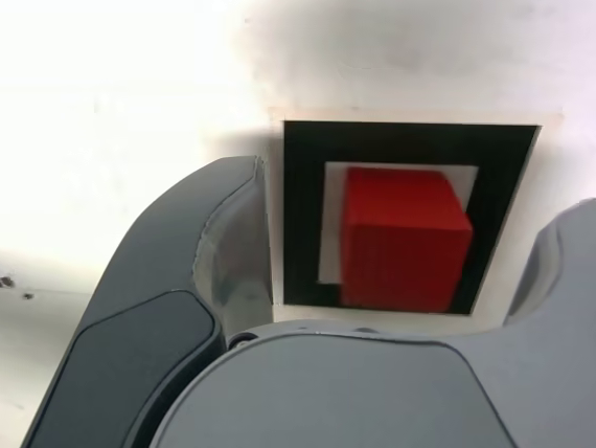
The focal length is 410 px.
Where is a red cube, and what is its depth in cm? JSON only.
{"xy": [406, 230], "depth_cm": 14.2}
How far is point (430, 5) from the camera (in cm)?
13.6
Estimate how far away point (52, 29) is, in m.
0.156
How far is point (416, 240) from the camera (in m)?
0.143
